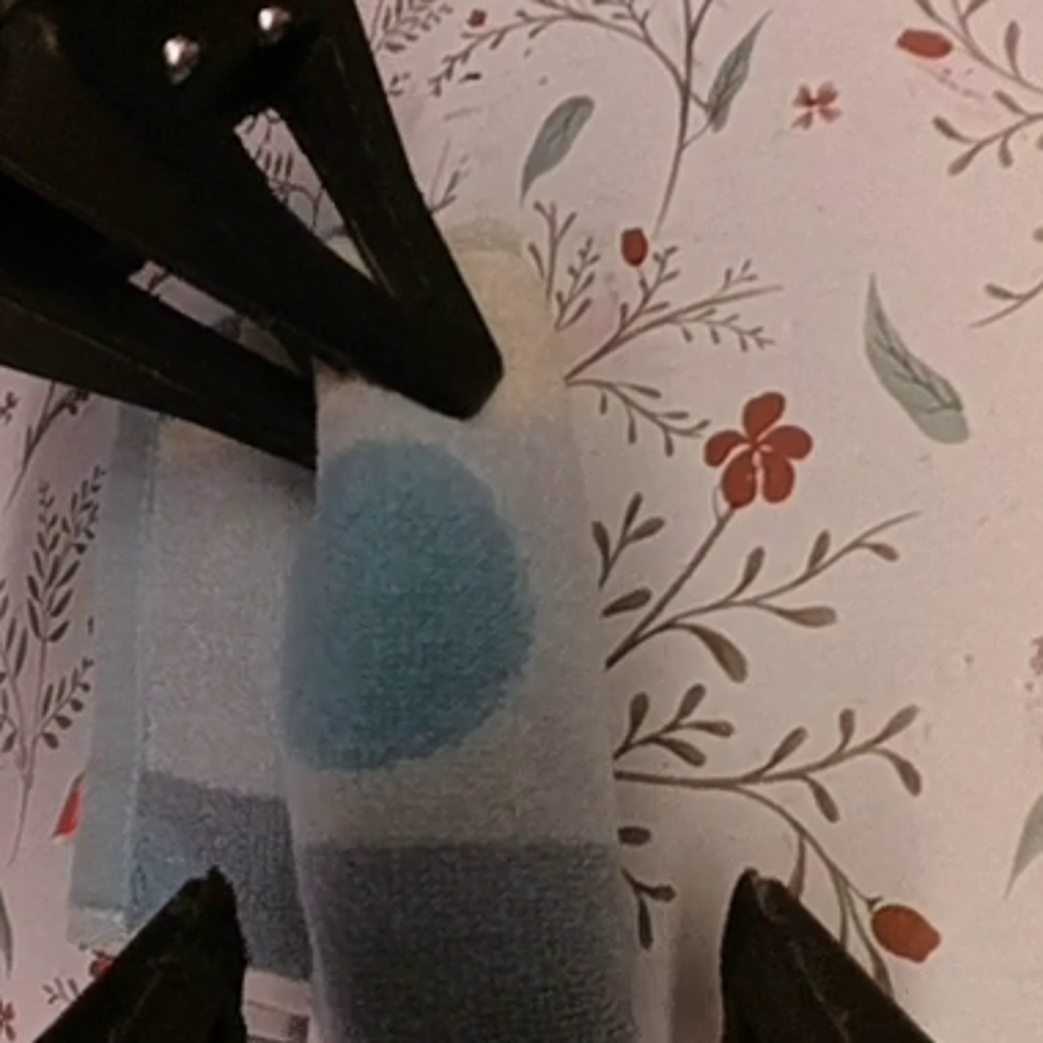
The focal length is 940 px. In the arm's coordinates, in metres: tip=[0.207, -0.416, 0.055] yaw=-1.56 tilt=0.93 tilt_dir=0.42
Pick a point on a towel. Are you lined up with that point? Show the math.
Towel: pixel (358, 725)
Spot straight below the gripper: (485, 926)
Error right in the picture ≈ -0.014 m
Error up in the picture ≈ 0.023 m
Picture right, in the arm's axes = (cos(yaw), sin(yaw)) = (cos(-1.56), sin(-1.56)) = (0.011, -1.000)
Picture up, in the arm's axes = (-sin(yaw), cos(yaw)) = (1.000, 0.011)
Move = error right * picture right + error up * picture up = -0.014 * (0.011, -1.000) + 0.023 * (1.000, 0.011) = (0.023, 0.014) m
Target = tip + move = (0.207, -0.416) + (0.023, 0.014) = (0.230, -0.402) m
Length of the move = sqrt(0.023^2 + 0.014^2) = 0.027 m
Lined up (within 0.02 m)? 0.027 >= 0.02, so no
